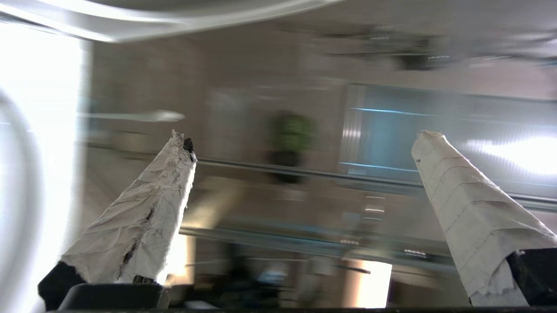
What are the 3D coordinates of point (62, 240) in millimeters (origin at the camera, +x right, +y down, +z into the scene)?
(-348, 124, 444)

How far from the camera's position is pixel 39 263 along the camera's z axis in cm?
43.6

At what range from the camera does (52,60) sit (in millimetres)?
405

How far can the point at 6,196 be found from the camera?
44.0 centimetres

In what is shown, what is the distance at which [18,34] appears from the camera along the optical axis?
358 mm

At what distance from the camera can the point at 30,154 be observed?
0.44m

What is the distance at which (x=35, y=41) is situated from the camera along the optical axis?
0.38 metres

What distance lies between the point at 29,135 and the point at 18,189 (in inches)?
3.69

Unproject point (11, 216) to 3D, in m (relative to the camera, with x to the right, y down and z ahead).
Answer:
(-0.426, 0.086, 0.441)

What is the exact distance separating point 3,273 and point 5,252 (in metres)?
0.03

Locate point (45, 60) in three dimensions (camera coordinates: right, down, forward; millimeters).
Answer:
(-334, -146, 395)

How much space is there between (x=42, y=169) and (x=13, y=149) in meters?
0.05

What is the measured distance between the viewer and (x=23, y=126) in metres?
0.42

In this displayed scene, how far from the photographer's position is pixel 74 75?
0.44 meters

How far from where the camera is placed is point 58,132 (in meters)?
0.42

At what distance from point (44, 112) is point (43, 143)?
58 millimetres
